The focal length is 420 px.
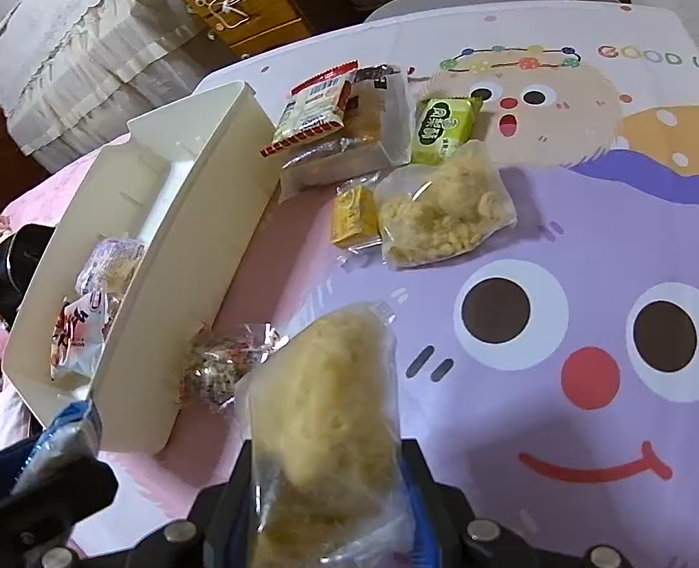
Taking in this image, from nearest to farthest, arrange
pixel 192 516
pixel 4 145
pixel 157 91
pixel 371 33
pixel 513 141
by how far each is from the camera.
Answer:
pixel 192 516, pixel 513 141, pixel 371 33, pixel 157 91, pixel 4 145

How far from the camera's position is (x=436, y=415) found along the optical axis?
219 mm

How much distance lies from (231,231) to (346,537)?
0.27 meters

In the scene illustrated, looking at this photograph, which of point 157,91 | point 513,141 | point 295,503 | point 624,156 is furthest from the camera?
point 157,91

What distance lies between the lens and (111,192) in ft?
1.46

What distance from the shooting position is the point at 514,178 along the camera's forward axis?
0.27 m

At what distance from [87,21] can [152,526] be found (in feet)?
5.91

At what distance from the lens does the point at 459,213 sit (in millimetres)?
247

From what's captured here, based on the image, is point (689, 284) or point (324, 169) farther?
point (324, 169)

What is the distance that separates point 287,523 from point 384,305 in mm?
170

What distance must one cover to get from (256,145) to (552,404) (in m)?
0.29

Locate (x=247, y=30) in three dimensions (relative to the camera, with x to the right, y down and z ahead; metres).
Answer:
(-0.343, -0.912, 1.266)

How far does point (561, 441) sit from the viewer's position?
0.18 metres

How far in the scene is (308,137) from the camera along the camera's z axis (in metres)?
0.29

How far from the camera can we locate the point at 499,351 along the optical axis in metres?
0.22

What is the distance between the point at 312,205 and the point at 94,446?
256 millimetres

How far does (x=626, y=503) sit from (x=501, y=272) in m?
0.15

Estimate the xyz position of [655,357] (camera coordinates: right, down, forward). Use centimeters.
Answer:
(16.4, 3.2, 17.9)

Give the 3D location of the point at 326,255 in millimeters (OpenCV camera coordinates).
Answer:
(-17, -20, 305)

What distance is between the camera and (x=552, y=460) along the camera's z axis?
181mm

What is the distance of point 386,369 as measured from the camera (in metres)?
0.12

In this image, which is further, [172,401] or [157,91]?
[157,91]
